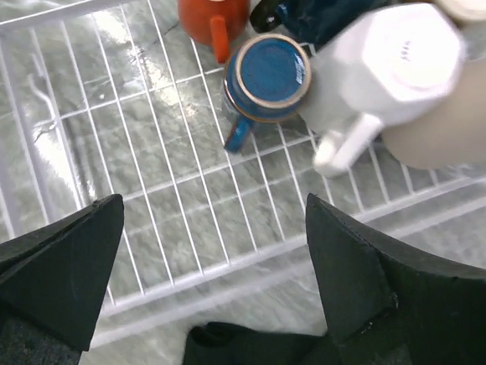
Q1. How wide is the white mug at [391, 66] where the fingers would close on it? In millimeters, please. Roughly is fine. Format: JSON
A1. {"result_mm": 71}

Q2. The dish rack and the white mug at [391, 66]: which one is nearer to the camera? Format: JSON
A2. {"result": "white mug"}

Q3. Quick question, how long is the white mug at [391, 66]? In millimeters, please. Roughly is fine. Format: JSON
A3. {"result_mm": 125}

